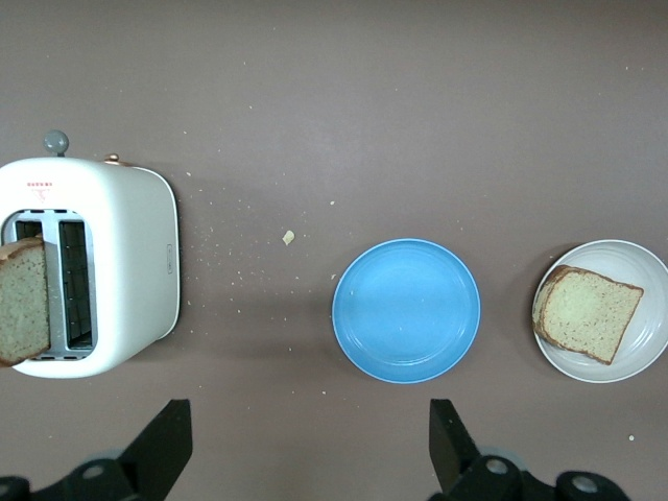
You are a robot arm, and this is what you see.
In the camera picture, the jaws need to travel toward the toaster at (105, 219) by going up.
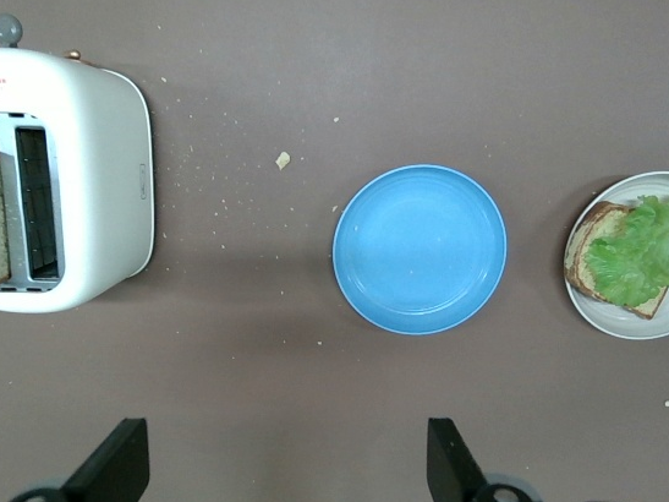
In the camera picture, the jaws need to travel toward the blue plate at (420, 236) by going up.
